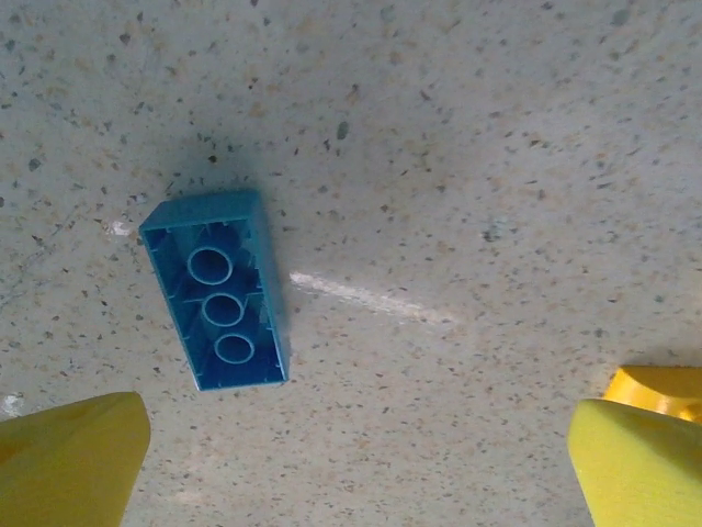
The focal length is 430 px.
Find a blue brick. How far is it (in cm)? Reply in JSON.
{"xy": [216, 290], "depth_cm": 13.0}
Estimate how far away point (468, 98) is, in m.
0.129
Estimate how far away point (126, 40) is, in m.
0.115
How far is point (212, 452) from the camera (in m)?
0.199
